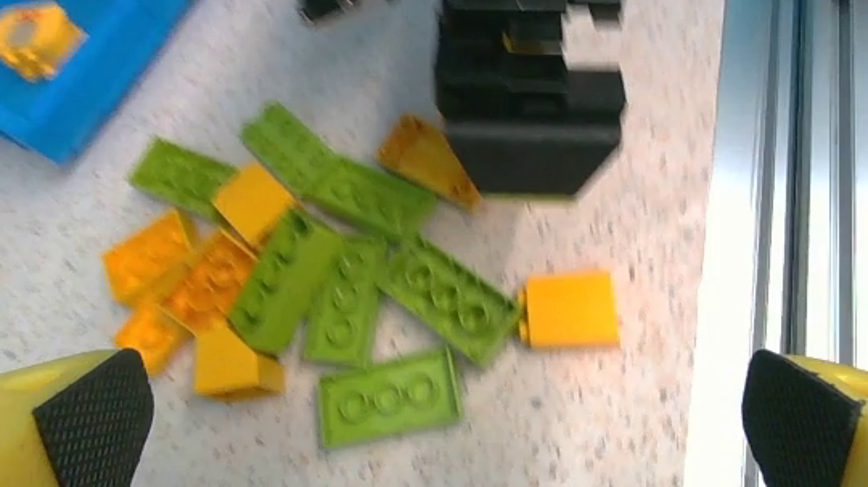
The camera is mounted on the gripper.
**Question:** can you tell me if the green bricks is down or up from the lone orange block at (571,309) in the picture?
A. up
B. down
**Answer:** B

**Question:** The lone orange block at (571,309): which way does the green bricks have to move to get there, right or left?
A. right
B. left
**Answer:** A

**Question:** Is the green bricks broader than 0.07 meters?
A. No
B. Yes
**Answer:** A

